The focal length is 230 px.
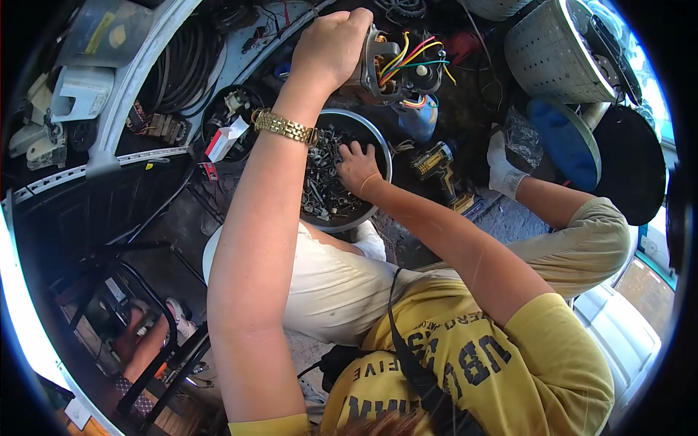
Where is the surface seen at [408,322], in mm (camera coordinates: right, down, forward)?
(97, 149, 289)

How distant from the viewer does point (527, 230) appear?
582 millimetres

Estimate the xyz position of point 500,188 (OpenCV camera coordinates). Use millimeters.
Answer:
(394, -74, 450)

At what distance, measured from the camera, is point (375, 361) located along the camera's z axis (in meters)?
0.208

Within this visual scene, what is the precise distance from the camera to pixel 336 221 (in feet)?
1.930

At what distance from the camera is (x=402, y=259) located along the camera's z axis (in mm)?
680

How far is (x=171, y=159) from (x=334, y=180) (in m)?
0.543

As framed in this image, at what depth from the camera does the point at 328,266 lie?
0.280 m

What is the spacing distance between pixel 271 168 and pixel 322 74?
8.5 centimetres

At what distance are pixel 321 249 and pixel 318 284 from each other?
0.046 metres

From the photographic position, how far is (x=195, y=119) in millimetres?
547

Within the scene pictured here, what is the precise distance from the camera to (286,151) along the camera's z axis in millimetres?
160

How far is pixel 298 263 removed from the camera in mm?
253

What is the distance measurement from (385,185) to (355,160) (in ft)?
0.295

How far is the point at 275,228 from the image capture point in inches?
6.75

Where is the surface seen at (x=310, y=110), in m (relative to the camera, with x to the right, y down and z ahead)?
(-0.024, -0.085, 0.161)

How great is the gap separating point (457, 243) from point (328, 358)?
1.117ft

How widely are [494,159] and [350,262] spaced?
0.460m
